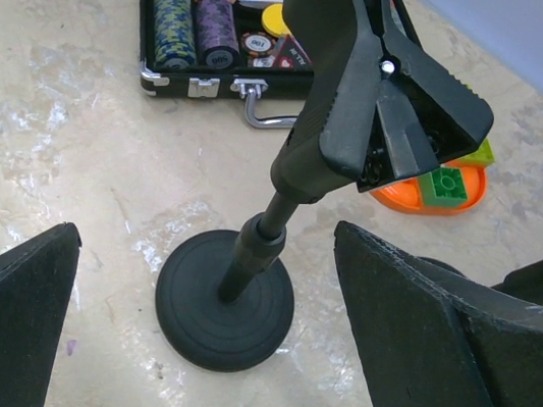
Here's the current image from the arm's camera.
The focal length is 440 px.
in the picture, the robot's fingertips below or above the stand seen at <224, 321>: above
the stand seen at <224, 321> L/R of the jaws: right
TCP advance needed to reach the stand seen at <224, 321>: 0.07 m
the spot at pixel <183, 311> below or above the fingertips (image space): below
